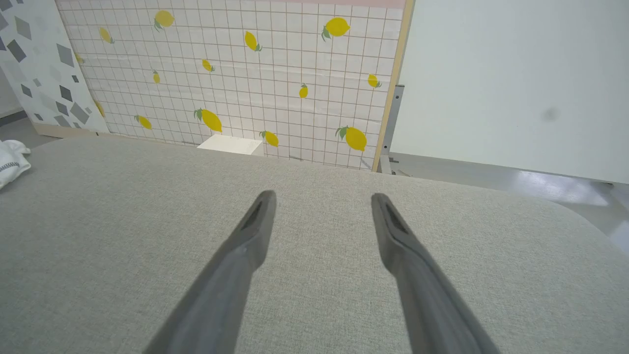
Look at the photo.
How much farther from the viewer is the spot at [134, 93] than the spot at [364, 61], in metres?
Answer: 0.242 meters
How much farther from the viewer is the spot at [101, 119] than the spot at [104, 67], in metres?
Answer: 0.151 meters
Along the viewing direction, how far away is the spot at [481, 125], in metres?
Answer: 0.961 meters
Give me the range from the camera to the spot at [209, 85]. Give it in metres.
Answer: 0.919 meters
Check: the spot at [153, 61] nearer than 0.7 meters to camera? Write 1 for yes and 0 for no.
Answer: 0
